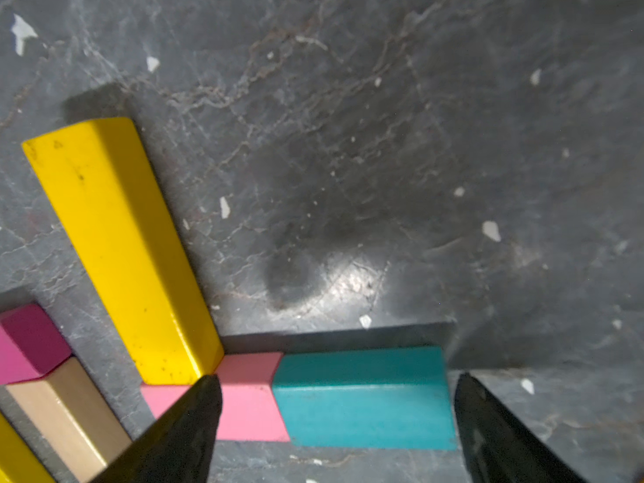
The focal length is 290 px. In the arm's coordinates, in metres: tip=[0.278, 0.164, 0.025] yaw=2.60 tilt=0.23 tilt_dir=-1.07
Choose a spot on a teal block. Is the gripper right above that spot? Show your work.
Teal block: at (364, 399)
Going straight down, the gripper lands at: (347, 382)
Gap right in the image ≈ 0.007 m
Gap up in the image ≈ -0.005 m
Image right, in the arm's axes = (cos(yaw), sin(yaw)) = (cos(2.60), sin(2.60)) = (-0.857, 0.516)
Image up, in the arm's axes = (-sin(yaw), cos(yaw)) = (-0.516, -0.857)
Move = gap right × image right + gap up × image up = 0.007 × (-0.857, 0.516) + (-0.005) × (-0.516, -0.857) = (-0.003, 0.008) m
New position = tip + move = (0.278, 0.164) + (-0.003, 0.008) = (0.275, 0.172) m
Length of the move = √((-0.003)² + 0.008²) = 0.009 m
Lined up (within 0.02 m)? 0.009 < 0.02, so yes
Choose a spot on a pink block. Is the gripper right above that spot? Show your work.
Pink block: at (250, 412)
Going straight down, the gripper lands at: (347, 382)
Gap right in the image ≈ -0.037 m
Gap up in the image ≈ -0.022 m
Image right, in the arm's axes = (cos(yaw), sin(yaw)) = (cos(2.60), sin(2.60)) = (-0.857, 0.516)
Image up, in the arm's axes = (-sin(yaw), cos(yaw)) = (-0.516, -0.857)
Move = gap right × image right + gap up × image up = -0.037 × (-0.857, 0.516) + (-0.022) × (-0.516, -0.857) = (0.043, 0.000) m
New position = tip + move = (0.278, 0.164) + (0.043, 0.000) = (0.321, 0.164) m
Length of the move = √(0.043² + 0.000²) = 0.043 m
Lined up (within 0.02 m)? 0.043 ≥ 0.02, so no
